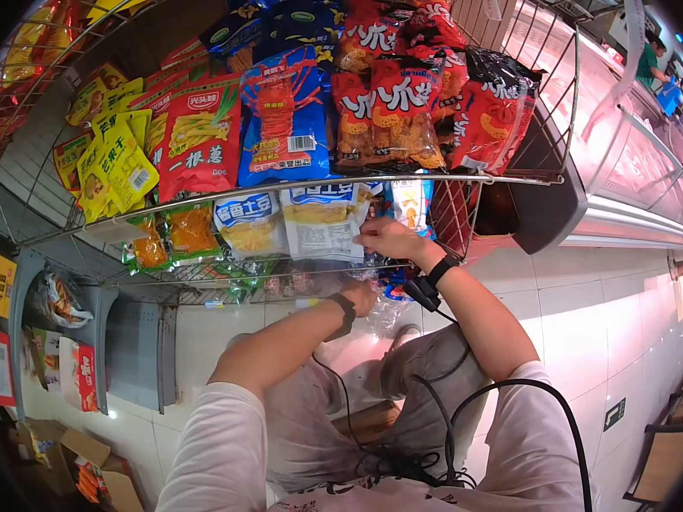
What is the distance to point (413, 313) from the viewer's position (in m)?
0.94

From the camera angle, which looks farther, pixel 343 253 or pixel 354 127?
pixel 343 253

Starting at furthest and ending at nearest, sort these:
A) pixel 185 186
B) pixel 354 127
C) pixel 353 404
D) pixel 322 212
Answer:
1. pixel 353 404
2. pixel 322 212
3. pixel 185 186
4. pixel 354 127

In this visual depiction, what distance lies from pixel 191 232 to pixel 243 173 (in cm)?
33.4

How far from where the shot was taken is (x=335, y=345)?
0.94 m

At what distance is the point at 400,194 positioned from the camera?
575 millimetres

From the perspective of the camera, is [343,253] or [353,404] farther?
[353,404]

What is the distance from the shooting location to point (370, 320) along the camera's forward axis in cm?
66.7

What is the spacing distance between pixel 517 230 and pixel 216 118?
66.2 centimetres

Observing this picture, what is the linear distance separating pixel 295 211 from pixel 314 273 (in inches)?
9.67

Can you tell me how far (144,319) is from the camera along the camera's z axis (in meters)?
0.82

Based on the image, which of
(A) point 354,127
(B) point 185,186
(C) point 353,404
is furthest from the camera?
(C) point 353,404

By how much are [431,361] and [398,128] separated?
363 millimetres

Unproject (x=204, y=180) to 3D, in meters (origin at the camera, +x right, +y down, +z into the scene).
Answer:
(-0.204, -0.113, 0.342)

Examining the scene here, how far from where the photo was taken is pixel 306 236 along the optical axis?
0.53 m

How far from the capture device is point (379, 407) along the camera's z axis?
0.77 metres

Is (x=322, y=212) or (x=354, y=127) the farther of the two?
(x=322, y=212)

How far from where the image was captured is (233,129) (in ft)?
1.19

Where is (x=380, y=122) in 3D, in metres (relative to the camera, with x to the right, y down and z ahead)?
(0.044, -0.152, 0.269)

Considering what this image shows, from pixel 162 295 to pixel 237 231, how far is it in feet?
1.56

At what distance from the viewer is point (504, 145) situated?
0.744 ft

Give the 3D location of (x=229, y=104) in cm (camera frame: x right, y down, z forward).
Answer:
(-18.9, -25.6, 35.9)

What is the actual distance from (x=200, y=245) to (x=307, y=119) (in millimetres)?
460
